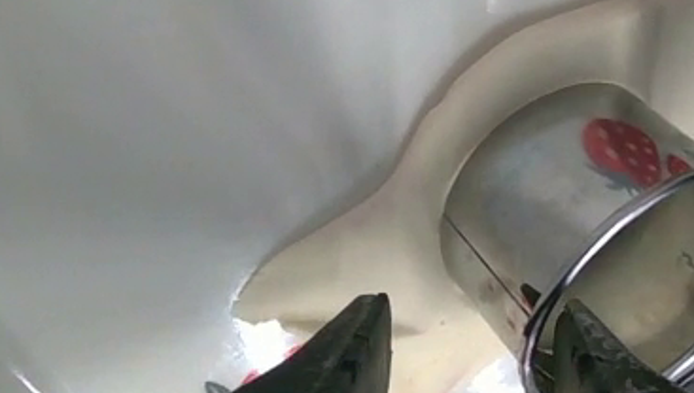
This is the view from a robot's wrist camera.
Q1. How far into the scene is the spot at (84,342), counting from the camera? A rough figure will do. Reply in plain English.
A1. In this image, the depth of the spot at (84,342) is roughly 148 mm.

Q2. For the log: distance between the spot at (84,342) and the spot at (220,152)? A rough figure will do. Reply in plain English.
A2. From the spot at (84,342) to the spot at (220,152) it is 41 mm.

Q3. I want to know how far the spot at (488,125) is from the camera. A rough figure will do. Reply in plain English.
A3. The spot at (488,125) appears at a camera distance of 155 mm.

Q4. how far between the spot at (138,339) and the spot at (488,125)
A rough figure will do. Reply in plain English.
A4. Going straight from the spot at (138,339) to the spot at (488,125) covers 75 mm.

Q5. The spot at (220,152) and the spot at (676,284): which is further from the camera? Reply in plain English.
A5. When the spot at (220,152) and the spot at (676,284) are compared by camera distance, the farther is the spot at (676,284).

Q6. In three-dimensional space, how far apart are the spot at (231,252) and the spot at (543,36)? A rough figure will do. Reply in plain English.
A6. The estimated distance from the spot at (543,36) to the spot at (231,252) is 69 mm.

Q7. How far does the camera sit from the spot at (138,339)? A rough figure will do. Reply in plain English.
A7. Relative to the camera, the spot at (138,339) sits at a depth of 152 mm.

